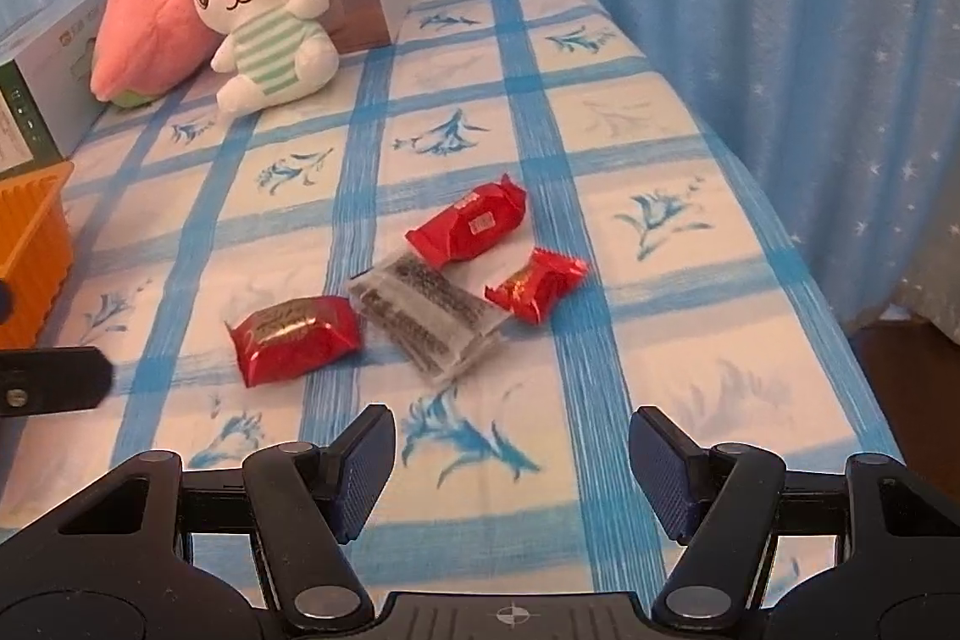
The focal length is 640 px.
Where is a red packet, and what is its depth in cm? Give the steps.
Pixel: (468, 222)
Opposite edges: (421, 258), (526, 191)
Apparent size = √((526 − 421)² + (258 − 191)²) = 125 px
True size ≈ 6.6 cm
Distance from the camera = focal length × true size ÷ apparent size = 640 × 6.6 ÷ 125 = 33.8 cm
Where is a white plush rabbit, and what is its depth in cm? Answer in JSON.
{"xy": [264, 17], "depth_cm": 45.4}
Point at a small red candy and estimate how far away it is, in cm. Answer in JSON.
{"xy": [537, 284], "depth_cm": 29.9}
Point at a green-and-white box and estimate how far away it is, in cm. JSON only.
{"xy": [6, 106], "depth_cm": 47.4}
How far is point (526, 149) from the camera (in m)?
0.402
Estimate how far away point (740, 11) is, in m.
0.683
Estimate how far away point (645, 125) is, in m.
0.403
